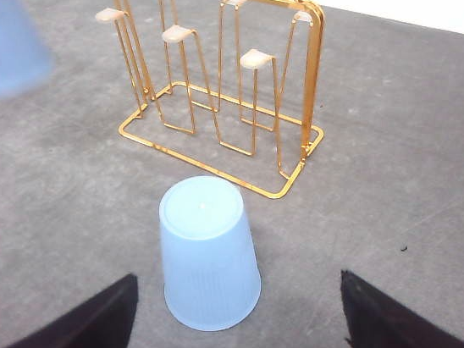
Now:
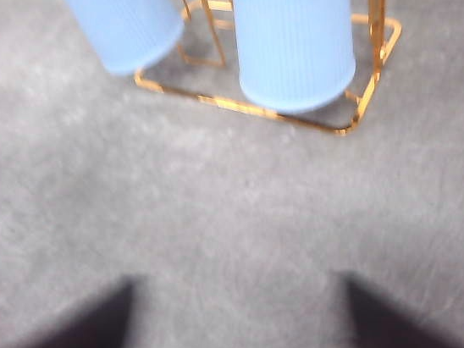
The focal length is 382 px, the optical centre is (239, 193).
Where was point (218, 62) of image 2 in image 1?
[190, 131]
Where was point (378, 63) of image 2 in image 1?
[304, 155]
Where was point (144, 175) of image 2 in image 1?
[116, 205]
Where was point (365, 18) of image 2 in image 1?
[299, 122]
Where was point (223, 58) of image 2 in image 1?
[194, 128]
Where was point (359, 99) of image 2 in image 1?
[288, 177]
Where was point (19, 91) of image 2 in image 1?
[11, 118]
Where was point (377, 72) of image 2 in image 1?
[302, 161]
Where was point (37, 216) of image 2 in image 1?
[16, 223]
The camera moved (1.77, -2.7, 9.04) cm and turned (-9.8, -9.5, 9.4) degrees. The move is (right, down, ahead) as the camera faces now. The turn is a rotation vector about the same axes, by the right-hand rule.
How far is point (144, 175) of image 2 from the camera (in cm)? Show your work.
Match in image 1: (116, 205)
Lens distortion: small
Corrected for the turn = (116, 205) rotated by (9.8, 9.5, -9.4) degrees = (181, 155)
Shift in x = 181 − 144 = 37 px
Pixels from centre = 181 − 239 = -58 px
Depth = (focal length × move right − pixels from centre × move ahead) / shift = (382 × 1.77 − (-58) × 9.04) / 37 = (676.14 − (-524.32)) / 37 = 1200.46 / 37 = 32.4 cm
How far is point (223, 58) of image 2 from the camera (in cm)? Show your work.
Match in image 1: (194, 128)
Lens distortion: small
Corrected for the turn = (194, 128) rotated by (9.8, 9.5, -9.4) degrees = (241, 62)
Shift in x = 241 − 223 = 18 px
Pixels from centre = 241 − 239 = 2 px
Depth = (focal length × move right − pixels from centre × move ahead) / shift = (382 × 1.77 − 2 × 9.04) / 18 = (676.14 − 18.08) / 18 = 658.06 / 18 = 36.6 cm
